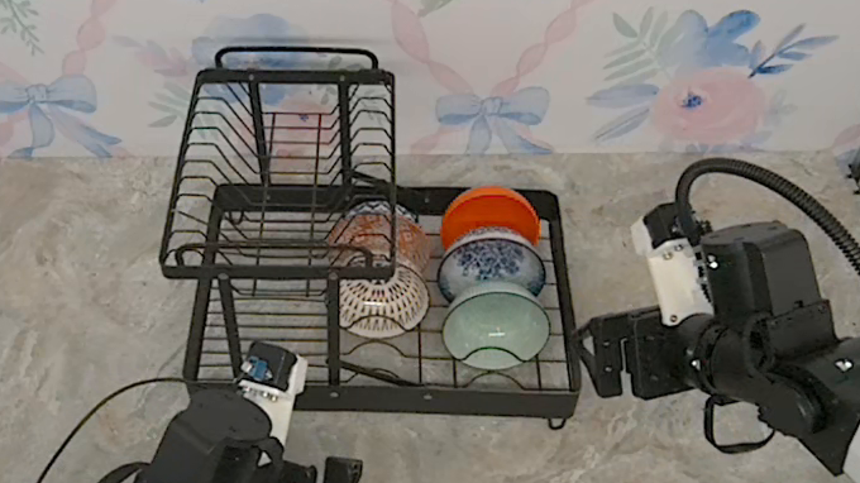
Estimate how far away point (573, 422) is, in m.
0.994
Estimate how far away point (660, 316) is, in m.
0.729
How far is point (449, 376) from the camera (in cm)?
101.3
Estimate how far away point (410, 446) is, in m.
0.979
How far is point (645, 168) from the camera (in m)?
1.237
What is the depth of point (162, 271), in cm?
82.3
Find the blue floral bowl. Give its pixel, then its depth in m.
(490, 258), 1.073 m
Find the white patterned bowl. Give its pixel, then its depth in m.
(391, 306), 1.058 m
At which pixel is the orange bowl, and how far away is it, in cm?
(482, 209), 107.3 cm
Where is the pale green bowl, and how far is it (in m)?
(497, 326), 1.007 m
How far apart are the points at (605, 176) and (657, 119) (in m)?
0.097
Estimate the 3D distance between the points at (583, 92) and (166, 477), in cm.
80.0
